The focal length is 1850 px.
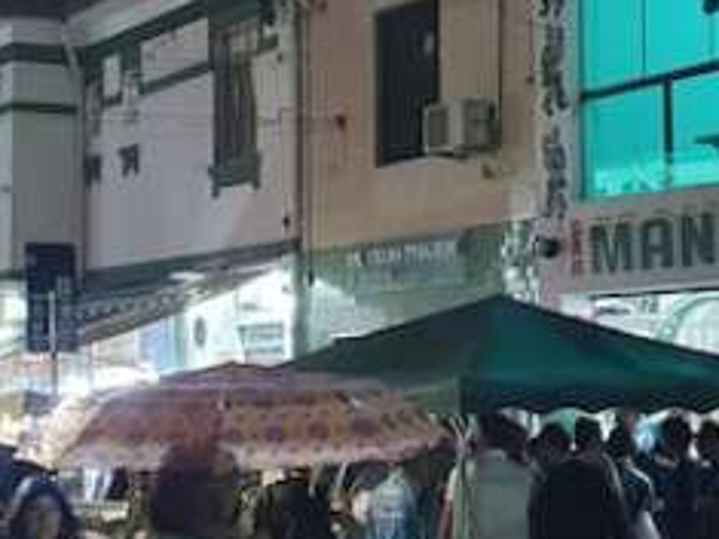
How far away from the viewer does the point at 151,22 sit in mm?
22723

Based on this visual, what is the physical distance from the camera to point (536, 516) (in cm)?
1021

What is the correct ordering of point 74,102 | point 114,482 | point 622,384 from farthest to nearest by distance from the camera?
point 74,102 → point 114,482 → point 622,384

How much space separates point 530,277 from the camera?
621 inches

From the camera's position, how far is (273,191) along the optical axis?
1986 cm

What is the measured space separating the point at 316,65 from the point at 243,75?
5.80 feet

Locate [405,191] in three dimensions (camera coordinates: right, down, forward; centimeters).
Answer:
(44, -75, 1767)

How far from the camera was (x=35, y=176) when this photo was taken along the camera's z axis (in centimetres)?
2466

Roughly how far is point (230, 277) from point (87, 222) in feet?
16.4

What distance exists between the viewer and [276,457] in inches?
340

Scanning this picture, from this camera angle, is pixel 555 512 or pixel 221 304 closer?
pixel 555 512

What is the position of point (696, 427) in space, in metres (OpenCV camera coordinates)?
(2.62, 1.23, 14.40)

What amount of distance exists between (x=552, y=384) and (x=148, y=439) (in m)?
2.83

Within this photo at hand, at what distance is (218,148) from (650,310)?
7.36 m

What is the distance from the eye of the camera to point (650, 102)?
1483cm

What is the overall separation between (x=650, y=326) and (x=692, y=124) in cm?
179

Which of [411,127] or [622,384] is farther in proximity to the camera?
[411,127]

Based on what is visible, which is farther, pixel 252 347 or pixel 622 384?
pixel 252 347

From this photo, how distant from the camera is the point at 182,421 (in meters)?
8.64

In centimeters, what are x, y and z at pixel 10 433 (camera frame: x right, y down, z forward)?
(-389, 183, 2076)

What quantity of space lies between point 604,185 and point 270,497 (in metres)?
4.57

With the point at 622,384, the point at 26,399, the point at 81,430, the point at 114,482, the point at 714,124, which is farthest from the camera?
the point at 26,399

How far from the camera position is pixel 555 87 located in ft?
50.9
